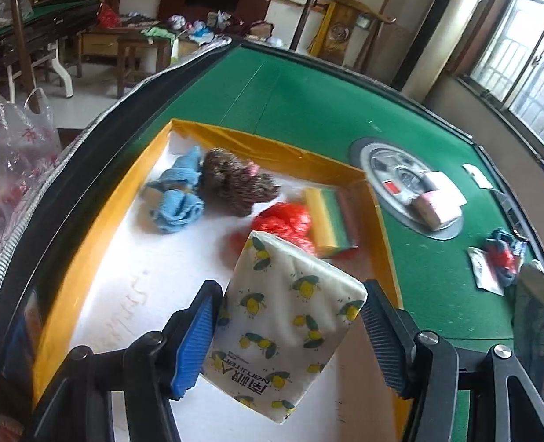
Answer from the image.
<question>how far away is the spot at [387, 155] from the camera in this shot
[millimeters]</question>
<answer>423 mm</answer>
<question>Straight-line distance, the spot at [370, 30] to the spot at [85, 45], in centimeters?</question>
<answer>256 cm</answer>
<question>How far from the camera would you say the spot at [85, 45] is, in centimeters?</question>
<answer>166 cm</answer>
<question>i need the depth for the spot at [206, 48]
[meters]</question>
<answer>0.51 m</answer>
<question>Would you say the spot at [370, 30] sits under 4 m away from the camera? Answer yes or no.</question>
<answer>yes</answer>
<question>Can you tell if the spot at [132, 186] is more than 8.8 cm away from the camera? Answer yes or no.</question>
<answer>yes</answer>
